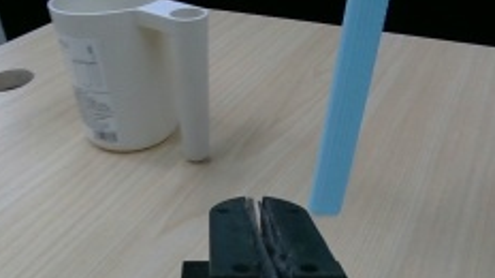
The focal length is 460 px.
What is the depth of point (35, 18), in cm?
136.1
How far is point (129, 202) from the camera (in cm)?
28.8
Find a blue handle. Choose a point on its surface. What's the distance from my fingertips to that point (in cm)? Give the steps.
Where the fingertips would meet: pixel (257, 233), depth: about 11.4 cm
Blue handle: pixel (353, 86), depth: about 14.7 cm
Ahead = object depth - fingertip depth = 14.7 - 11.4 = 3.3 cm
Right of the fingertips: about 3.3 cm
Down from the fingertips: about -4.4 cm
Distance = sqrt(ahead^2 + right^2 + down^2) = sqrt(3.3^2 + 3.3^2 + (-4.4)^2) = 6.4 cm
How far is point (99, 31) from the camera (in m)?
0.27
